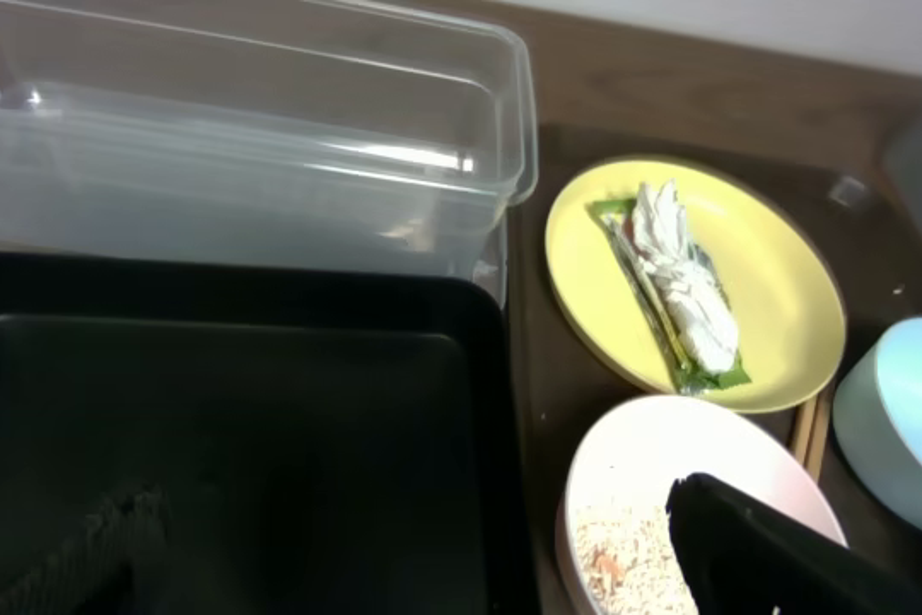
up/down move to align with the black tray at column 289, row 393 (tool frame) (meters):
0.09 down
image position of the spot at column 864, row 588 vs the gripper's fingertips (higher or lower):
lower
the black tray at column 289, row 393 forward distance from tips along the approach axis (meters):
0.16
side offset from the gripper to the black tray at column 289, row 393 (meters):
0.06 to the left
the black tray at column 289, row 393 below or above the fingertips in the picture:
above
